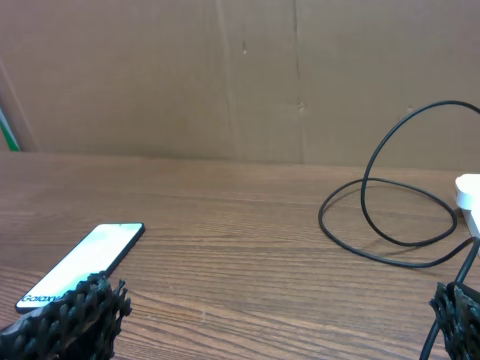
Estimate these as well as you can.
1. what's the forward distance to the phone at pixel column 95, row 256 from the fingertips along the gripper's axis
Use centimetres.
around 26 centimetres
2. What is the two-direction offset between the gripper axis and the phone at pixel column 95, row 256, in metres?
left by 0.24 metres, down by 0.19 metres
